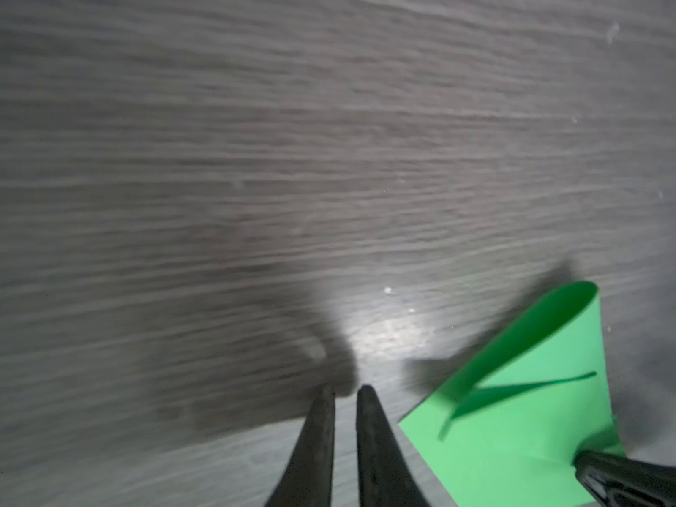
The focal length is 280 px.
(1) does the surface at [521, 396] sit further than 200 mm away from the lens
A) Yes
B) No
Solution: B) No
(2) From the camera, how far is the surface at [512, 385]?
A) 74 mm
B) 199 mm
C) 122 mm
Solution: C) 122 mm
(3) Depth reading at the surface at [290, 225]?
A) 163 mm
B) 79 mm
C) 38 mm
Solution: B) 79 mm
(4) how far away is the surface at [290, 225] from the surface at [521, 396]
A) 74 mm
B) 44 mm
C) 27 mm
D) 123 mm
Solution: D) 123 mm
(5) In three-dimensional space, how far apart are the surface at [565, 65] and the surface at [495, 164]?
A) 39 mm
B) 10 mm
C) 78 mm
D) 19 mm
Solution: A) 39 mm
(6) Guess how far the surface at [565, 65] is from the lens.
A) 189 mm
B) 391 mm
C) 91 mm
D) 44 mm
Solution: C) 91 mm
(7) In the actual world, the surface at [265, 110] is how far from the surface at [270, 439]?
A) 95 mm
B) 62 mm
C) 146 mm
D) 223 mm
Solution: A) 95 mm
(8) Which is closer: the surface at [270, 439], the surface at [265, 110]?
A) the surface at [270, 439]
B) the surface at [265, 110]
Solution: B) the surface at [265, 110]
